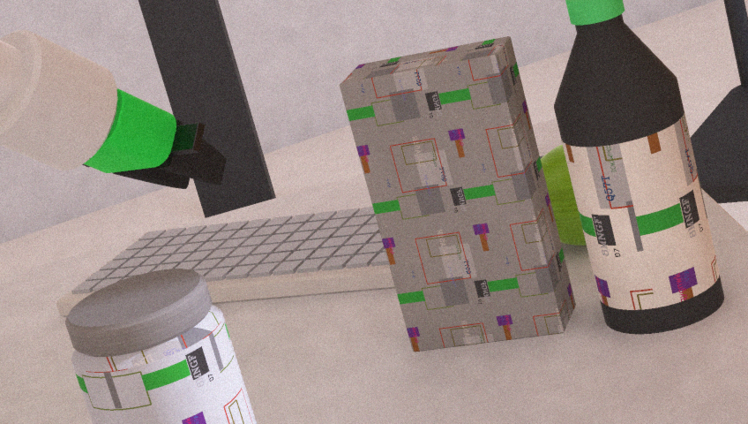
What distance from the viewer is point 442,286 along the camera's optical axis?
3.350ft

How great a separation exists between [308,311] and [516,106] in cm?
24.5

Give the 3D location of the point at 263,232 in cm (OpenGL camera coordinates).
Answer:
(-8.1, -1.5, -128.9)

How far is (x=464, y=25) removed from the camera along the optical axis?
4808 mm

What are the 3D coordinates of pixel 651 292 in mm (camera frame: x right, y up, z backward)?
(153, -44, -969)

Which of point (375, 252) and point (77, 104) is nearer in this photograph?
point (77, 104)

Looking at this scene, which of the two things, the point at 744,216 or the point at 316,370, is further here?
the point at 744,216

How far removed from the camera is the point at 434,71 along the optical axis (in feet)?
3.196

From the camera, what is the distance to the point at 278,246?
1252 millimetres

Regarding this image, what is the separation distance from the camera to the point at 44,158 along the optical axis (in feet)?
3.452

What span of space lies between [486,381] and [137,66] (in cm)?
368.4

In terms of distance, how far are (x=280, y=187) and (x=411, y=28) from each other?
2.223ft

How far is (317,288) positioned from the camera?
117.8 centimetres

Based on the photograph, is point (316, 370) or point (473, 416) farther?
point (316, 370)

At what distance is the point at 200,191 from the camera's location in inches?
113.44

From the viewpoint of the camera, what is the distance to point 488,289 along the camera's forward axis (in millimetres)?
1013

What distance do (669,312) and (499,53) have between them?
17.0 centimetres
